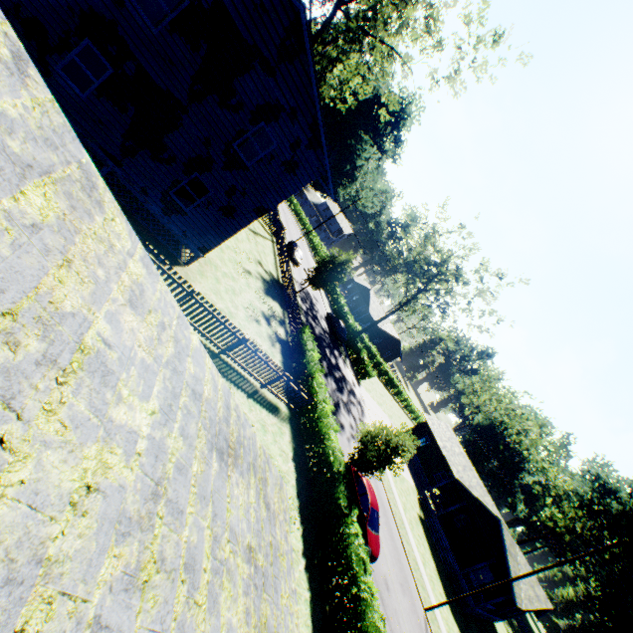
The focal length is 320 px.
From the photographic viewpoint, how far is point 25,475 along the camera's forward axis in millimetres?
1267

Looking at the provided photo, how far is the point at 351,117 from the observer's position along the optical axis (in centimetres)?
4494

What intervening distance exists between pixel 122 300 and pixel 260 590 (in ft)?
10.6

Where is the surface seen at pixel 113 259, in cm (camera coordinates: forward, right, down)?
(227, -144, -41)

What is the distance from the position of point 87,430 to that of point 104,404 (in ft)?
0.62

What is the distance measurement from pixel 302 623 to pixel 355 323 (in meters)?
41.4

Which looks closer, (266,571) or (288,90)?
(266,571)

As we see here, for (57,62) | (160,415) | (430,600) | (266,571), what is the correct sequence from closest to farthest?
(160,415) < (266,571) < (57,62) < (430,600)

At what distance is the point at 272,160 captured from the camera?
13.8 metres

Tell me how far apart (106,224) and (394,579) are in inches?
942

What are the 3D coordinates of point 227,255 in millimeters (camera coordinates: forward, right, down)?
(22252, -6219, -4284)

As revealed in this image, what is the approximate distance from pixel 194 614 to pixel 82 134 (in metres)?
15.6

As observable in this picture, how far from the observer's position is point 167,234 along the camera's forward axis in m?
16.3

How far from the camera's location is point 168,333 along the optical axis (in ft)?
9.17

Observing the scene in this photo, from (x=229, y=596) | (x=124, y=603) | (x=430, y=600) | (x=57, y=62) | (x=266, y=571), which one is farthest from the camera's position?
(x=430, y=600)

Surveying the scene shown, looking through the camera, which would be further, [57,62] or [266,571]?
[57,62]

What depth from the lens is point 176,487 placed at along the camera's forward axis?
229cm

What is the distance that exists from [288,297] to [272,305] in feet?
13.7

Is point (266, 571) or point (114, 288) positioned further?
point (266, 571)

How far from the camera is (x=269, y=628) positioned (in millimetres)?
3255

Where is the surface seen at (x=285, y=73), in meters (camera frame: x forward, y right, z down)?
(12.09, -1.19, -9.25)

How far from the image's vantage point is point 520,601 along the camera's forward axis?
28300mm

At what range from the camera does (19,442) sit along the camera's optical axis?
1.28 metres
